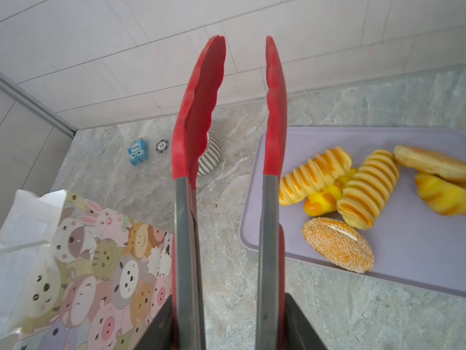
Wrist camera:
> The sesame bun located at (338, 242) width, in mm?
58 mm, roughly.
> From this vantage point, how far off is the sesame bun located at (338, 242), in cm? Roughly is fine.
About 35 cm from the camera.
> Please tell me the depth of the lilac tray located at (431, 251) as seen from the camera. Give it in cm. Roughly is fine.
35 cm, roughly.
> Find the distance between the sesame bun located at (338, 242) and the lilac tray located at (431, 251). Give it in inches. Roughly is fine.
Roughly 6 in in a straight line.
